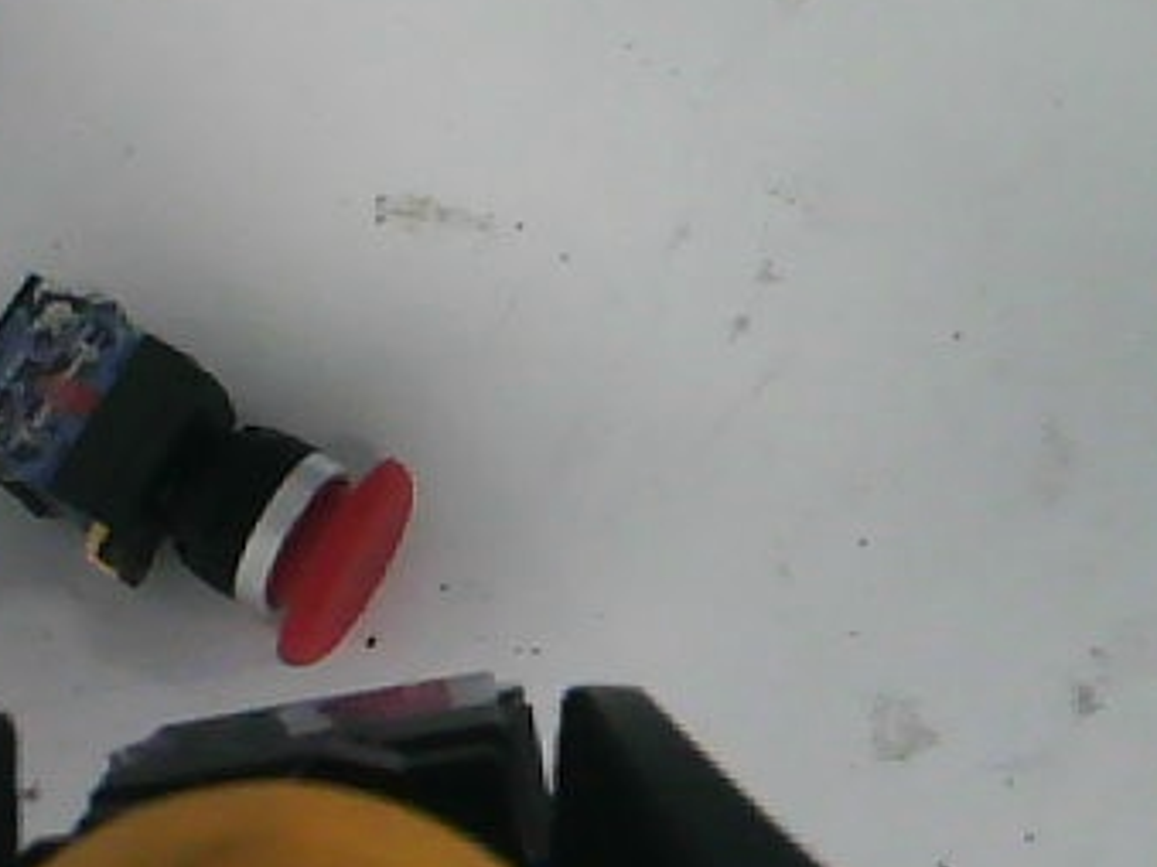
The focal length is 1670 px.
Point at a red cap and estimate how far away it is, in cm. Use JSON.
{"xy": [343, 544], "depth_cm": 25.3}
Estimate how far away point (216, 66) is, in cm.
34.8
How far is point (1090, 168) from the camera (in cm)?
33.1
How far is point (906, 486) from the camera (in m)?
0.312
